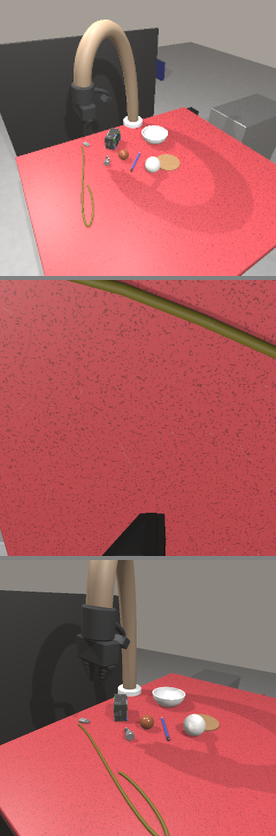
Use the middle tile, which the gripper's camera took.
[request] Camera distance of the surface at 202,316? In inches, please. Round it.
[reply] ~9 in
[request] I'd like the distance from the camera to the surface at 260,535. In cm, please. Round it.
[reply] ~32 cm
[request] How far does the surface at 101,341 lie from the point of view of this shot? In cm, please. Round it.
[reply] ~25 cm
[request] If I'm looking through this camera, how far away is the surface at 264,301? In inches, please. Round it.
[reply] ~9 in
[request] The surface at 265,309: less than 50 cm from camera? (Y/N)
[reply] Y
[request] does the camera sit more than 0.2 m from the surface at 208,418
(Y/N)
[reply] Y
